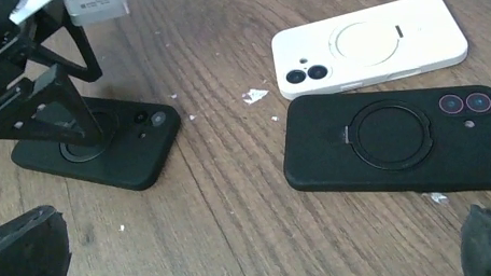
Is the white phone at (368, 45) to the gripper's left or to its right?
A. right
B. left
A. right
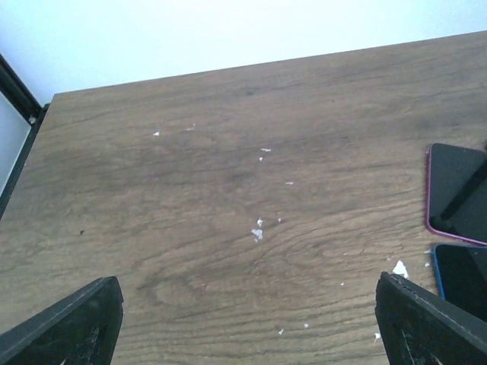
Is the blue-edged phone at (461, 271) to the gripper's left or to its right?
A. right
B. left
A. right
